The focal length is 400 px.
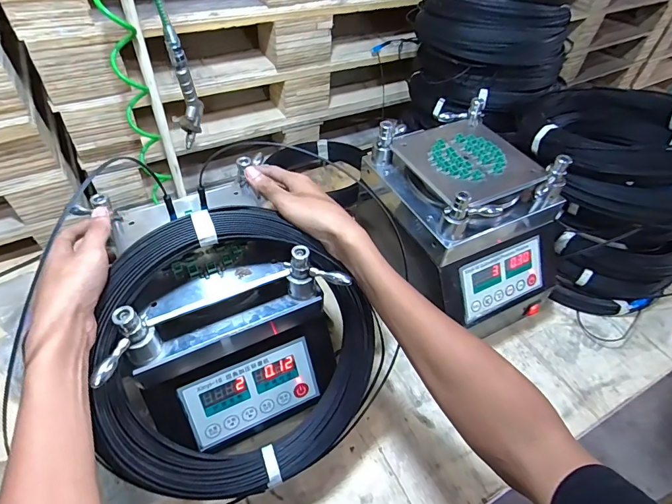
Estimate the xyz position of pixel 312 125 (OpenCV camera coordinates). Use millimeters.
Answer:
(-62, -329, 1029)

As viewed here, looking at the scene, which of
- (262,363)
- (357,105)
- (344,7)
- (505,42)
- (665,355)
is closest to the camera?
(262,363)

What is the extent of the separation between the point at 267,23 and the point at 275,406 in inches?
30.38

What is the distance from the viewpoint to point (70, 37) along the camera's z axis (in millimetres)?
668

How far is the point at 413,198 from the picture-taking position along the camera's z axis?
0.579 metres

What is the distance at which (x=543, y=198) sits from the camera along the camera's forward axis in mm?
584

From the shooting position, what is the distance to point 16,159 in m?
0.774

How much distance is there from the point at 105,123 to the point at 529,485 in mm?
879

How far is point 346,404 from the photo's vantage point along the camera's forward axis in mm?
465

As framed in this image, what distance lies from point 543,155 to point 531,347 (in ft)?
1.075

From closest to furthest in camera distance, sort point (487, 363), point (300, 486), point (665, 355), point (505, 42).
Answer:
point (487, 363), point (300, 486), point (665, 355), point (505, 42)

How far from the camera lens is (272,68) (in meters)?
0.887

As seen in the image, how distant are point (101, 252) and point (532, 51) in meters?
0.839

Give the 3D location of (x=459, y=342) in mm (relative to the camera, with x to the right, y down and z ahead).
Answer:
(113, 83, 366)

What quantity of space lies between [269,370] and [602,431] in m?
1.471

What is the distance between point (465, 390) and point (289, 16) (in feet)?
2.603

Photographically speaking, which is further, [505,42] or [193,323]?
[505,42]

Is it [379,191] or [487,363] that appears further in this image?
[379,191]

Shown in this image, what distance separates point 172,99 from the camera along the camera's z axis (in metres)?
0.796

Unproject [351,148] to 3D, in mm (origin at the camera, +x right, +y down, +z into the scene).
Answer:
(37, -255, 983)

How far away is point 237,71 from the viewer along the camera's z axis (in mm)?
865

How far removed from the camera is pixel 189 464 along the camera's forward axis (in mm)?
413

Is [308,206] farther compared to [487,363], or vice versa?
[308,206]
